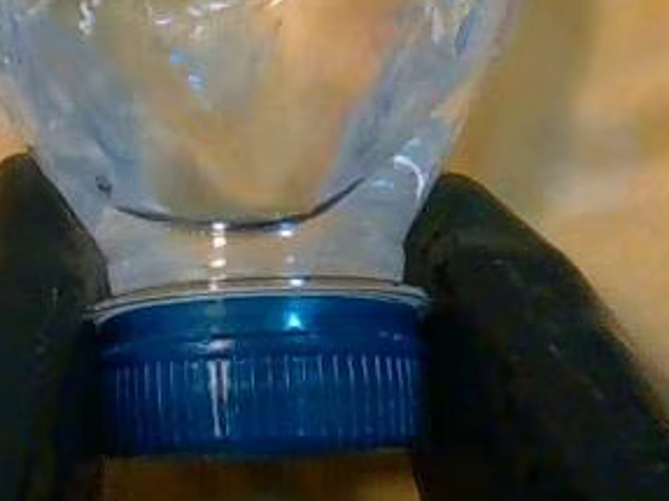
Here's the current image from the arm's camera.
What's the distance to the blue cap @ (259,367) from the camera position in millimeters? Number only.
77
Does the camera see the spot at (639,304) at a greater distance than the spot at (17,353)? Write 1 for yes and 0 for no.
1
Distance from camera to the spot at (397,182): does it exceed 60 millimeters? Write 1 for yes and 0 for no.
1
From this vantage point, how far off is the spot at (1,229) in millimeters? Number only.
85
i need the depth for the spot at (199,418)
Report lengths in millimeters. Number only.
77
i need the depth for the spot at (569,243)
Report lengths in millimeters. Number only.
92
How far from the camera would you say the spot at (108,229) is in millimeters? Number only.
86
